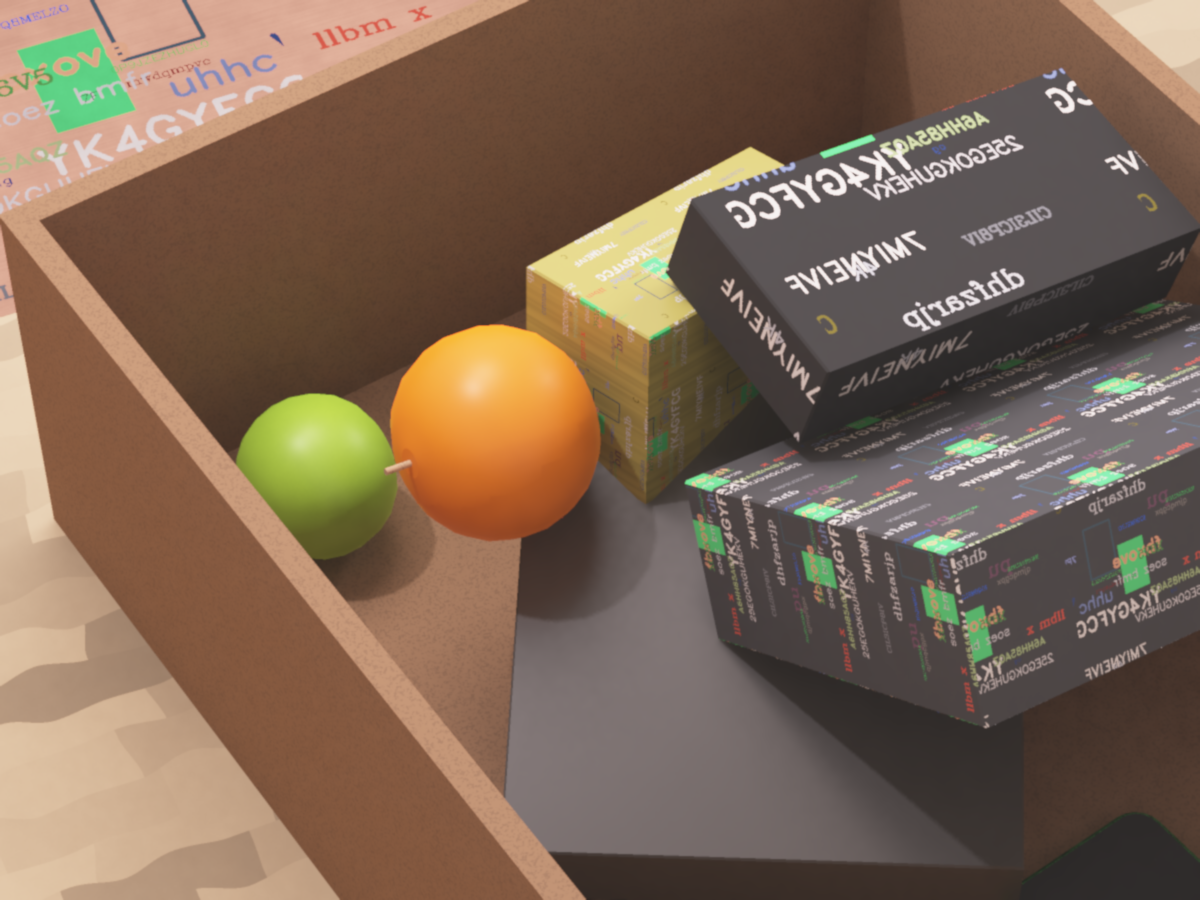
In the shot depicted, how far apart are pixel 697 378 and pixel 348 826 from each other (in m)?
0.207

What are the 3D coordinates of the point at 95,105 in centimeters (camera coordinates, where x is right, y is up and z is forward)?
(-37.2, 25.4, 270.5)

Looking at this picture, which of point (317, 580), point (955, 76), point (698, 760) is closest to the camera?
point (317, 580)

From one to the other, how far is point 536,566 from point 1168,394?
237 millimetres

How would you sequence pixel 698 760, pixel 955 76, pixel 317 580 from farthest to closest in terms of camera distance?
pixel 955 76 > pixel 698 760 > pixel 317 580

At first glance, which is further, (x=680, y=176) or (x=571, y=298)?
(x=680, y=176)

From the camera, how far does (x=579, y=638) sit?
4.347 feet

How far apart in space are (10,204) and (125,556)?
1.295m

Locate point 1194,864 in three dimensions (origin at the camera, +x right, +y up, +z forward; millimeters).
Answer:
(215, -150, 1329)

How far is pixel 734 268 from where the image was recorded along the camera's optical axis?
4.221 feet

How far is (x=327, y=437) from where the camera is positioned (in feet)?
4.579

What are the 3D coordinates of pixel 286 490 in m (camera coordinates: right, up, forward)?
(-0.119, -0.015, 1.393)

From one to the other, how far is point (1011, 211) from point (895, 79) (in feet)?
0.727

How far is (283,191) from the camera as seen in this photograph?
139.2 centimetres

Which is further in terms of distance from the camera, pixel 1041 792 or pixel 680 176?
pixel 680 176

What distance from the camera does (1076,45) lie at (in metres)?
1.404

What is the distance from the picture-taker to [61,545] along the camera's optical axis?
1.447 m

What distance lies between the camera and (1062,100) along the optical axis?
137.2 centimetres

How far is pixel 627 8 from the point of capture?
144.0cm

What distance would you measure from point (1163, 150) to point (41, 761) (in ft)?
1.576

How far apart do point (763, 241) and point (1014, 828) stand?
0.733 feet

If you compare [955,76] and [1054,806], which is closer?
[1054,806]

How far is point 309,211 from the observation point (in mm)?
1408
